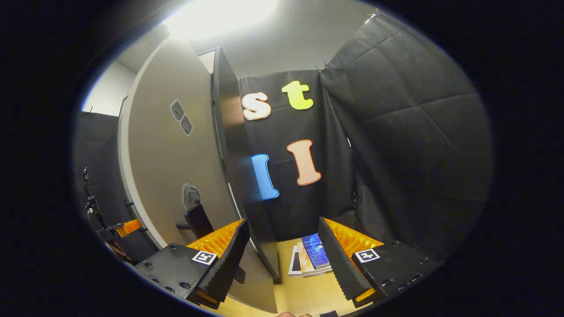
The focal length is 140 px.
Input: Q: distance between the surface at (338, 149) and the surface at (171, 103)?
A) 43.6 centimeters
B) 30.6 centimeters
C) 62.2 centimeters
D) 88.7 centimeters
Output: D
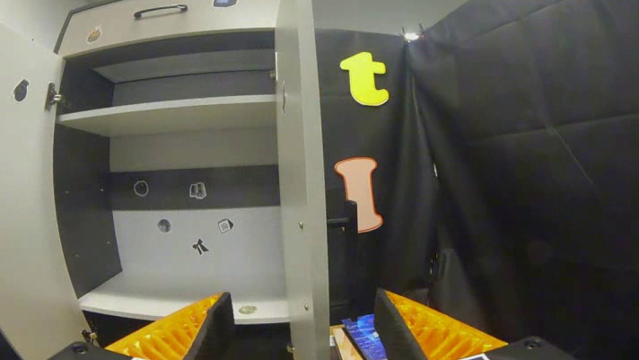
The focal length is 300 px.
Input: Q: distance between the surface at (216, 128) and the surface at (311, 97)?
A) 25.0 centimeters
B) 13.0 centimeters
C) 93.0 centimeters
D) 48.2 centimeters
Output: D
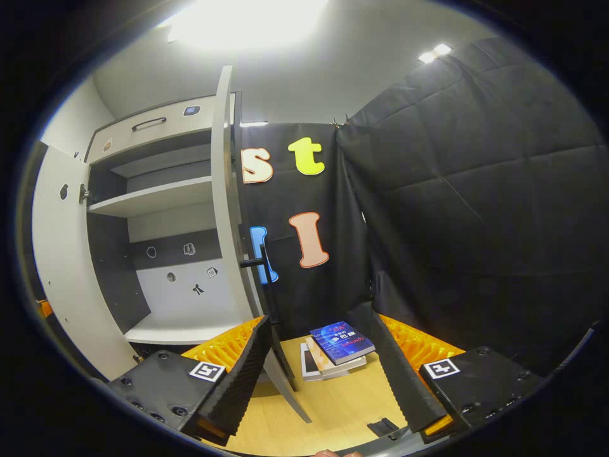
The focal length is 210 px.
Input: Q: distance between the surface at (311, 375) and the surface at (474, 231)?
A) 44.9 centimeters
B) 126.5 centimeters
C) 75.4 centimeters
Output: C
